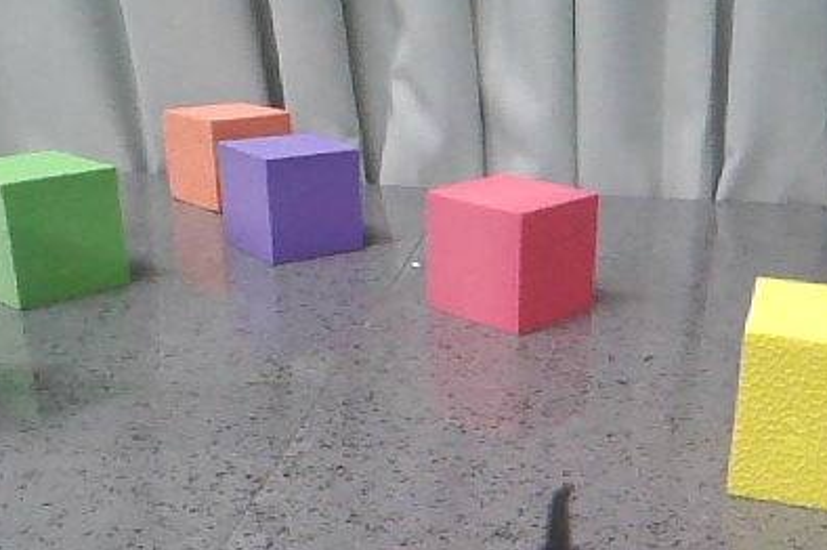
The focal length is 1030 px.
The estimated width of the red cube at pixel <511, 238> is 3.3 in.
